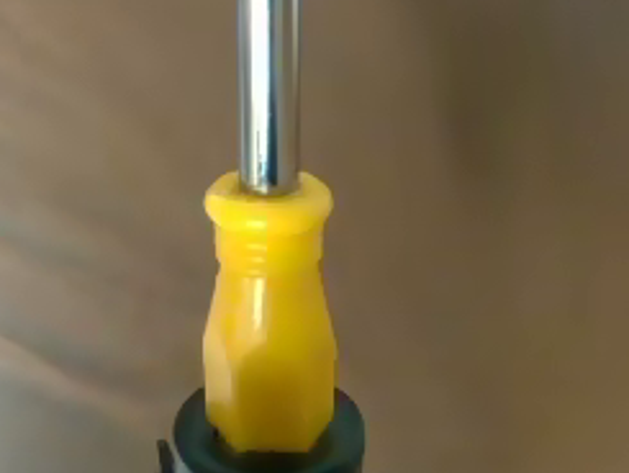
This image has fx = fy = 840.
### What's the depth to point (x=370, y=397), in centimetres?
32.6

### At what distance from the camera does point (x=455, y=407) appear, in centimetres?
33.6

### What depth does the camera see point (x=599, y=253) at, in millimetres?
349

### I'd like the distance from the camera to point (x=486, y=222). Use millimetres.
334

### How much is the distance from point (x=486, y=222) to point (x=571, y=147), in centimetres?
4.7

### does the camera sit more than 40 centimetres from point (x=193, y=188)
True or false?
False.

